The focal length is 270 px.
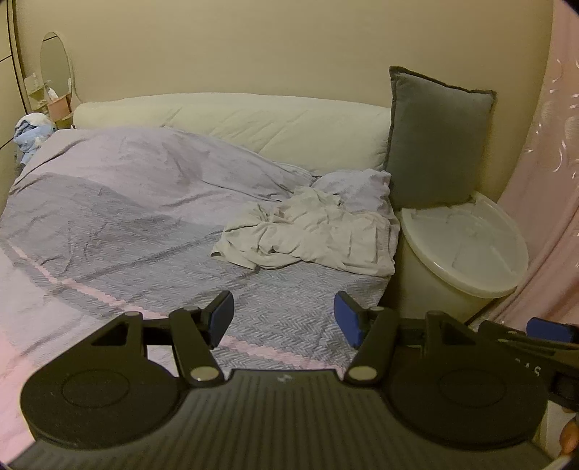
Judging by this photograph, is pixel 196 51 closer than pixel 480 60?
No

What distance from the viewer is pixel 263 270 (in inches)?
21.86

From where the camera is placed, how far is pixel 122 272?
0.543 meters

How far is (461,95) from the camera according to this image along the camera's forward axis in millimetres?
541

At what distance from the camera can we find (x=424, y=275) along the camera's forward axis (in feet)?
2.170

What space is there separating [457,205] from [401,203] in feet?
0.768

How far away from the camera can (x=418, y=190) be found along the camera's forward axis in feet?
2.362

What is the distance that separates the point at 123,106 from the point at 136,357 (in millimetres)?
1112

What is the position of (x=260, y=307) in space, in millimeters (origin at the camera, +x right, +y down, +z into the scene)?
(-53, 126, 494)

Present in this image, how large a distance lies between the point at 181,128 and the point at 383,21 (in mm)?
727

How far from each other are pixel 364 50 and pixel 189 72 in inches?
23.75

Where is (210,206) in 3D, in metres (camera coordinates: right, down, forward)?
(-0.204, -0.086, 0.691)

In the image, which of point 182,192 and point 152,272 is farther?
point 182,192

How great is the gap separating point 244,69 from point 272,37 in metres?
0.147

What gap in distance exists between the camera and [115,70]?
2.600ft

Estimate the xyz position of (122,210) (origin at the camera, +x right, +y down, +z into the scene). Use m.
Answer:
(-0.467, -0.083, 0.655)

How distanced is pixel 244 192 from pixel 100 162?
48.6 cm

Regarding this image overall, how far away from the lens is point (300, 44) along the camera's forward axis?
670 mm

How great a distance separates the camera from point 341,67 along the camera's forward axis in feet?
2.288

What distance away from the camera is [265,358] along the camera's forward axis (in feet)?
1.378
